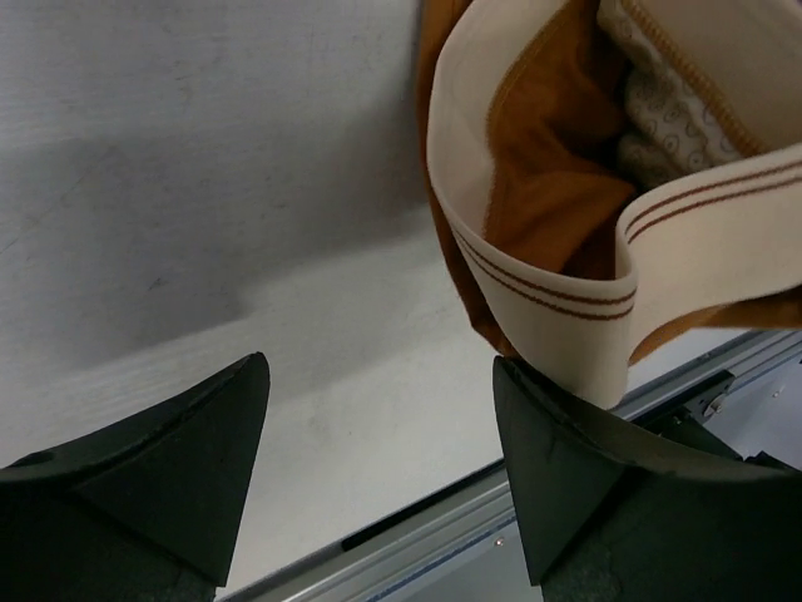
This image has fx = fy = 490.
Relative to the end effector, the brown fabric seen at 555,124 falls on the right.
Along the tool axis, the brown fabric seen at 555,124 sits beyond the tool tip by 68 millimetres.
